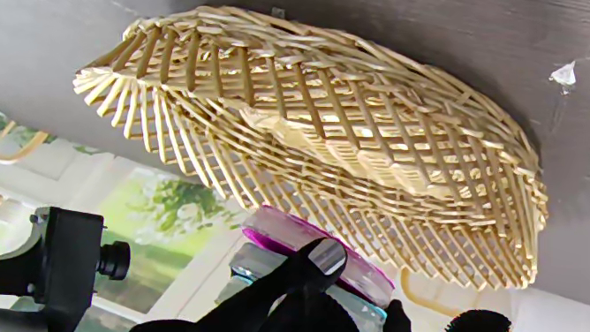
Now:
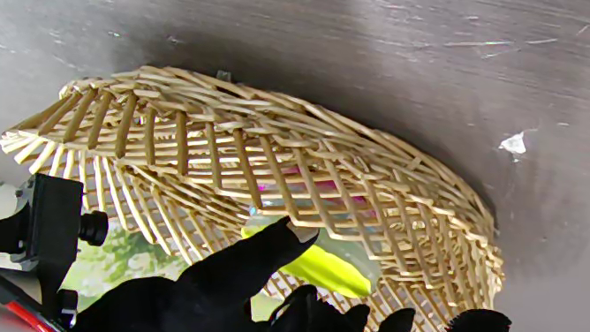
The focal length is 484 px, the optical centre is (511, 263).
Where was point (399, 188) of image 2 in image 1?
[451, 121]
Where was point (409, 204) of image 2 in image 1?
[460, 137]
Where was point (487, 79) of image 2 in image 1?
[542, 5]
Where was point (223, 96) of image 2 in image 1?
[278, 33]
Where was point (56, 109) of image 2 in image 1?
[124, 48]
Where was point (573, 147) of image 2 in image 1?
out of view
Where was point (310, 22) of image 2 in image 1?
out of view
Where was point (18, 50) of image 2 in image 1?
out of view
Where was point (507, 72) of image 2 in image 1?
out of view
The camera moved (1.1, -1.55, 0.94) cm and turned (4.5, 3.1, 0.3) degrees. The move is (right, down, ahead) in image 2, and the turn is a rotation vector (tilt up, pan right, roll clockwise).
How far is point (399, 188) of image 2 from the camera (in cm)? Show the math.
Same point in image 1: (451, 121)
Lens distortion: small
With the camera's turn undone = (451, 121) rotated by (-4.5, -3.1, -0.3) degrees = (425, 161)
Shift in y = 161 − 188 = -27 px
Pixels from centre = 161 − 263 = -102 px
Depth = (focal length × move down − pixels from centre × move ahead) ÷ shift = (484 × (-1.55) − (-102) × 0.94) ÷ (-27) = (-750.2 − (-95.88)) ÷ (-27) = -654.32 ÷ (-27) = 24.2 cm
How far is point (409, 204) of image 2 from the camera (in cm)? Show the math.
Same point in image 1: (460, 137)
Lens distortion: small
With the camera's turn undone = (460, 137) rotated by (-4.5, -3.1, -0.3) degrees = (434, 176)
Shift in y = 176 − 204 = -28 px
Pixels from centre = 176 − 263 = -87 px
Depth = (focal length × move down − pixels from centre × move ahead) ÷ shift = (484 × (-1.55) − (-87) × 0.94) ÷ (-28) = (-750.2 − (-81.78)) ÷ (-28) = -668.42 ÷ (-28) = 23.9 cm
